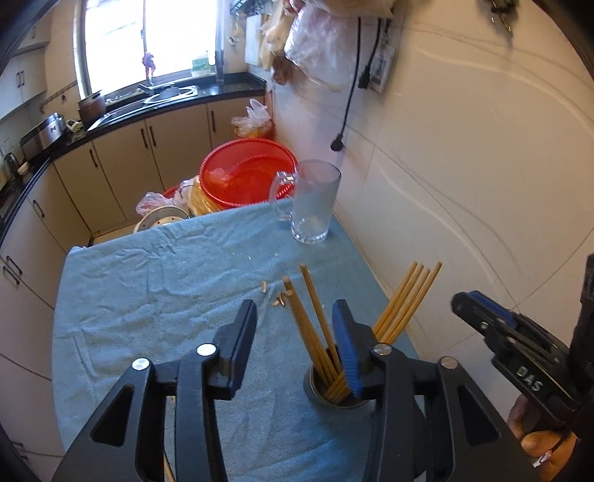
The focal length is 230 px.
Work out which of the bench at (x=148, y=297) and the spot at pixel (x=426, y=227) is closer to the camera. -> bench at (x=148, y=297)
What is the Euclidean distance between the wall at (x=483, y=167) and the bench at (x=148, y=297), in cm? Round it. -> 61
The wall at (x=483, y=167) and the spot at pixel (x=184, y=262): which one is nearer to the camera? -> wall at (x=483, y=167)
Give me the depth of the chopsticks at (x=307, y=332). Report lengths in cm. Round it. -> 19
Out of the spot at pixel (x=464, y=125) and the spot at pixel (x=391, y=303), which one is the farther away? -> spot at pixel (x=464, y=125)
